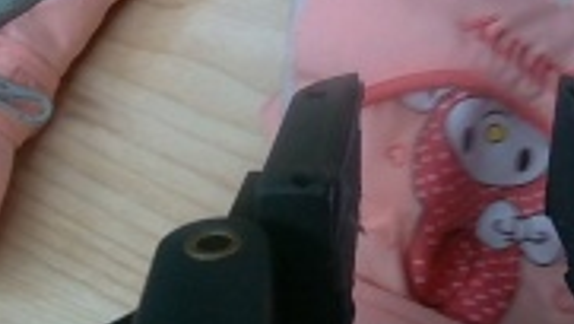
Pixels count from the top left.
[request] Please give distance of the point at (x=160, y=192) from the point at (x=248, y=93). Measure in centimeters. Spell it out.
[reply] Four centimetres
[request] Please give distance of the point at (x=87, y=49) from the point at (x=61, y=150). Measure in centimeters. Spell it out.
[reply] Three centimetres
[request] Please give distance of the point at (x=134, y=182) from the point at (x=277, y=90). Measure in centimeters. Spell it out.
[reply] Five centimetres
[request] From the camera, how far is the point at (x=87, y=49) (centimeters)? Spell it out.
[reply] Twenty-two centimetres
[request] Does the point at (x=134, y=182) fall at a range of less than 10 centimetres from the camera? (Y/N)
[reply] N
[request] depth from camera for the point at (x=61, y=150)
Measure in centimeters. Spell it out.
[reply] Twenty-one centimetres
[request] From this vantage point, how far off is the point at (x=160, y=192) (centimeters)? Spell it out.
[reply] Twenty centimetres
